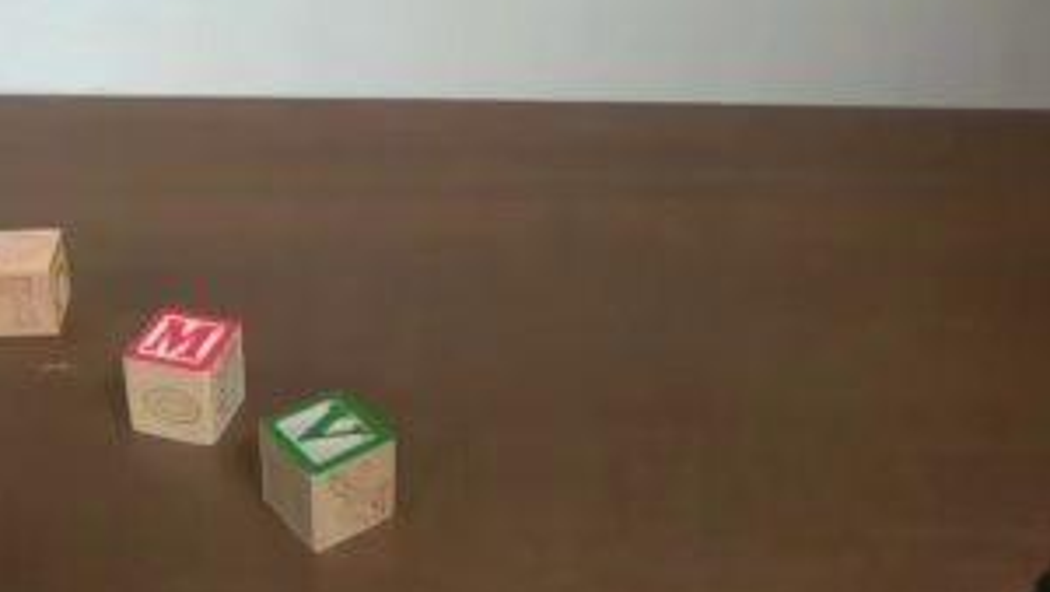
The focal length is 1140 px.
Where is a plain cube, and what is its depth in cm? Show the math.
Position in the image: (15, 267)
Endpoints: (17, 232), (17, 334)
Apparent size = 334 - 232 = 102 px
True size ≈ 3.8 cm
Distance from the camera = focal length · true size / apparent size = 1140 · 3.8 / 102 = 42.5 cm
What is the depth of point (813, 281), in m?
0.46
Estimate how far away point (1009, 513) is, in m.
0.35
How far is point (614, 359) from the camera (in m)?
0.42
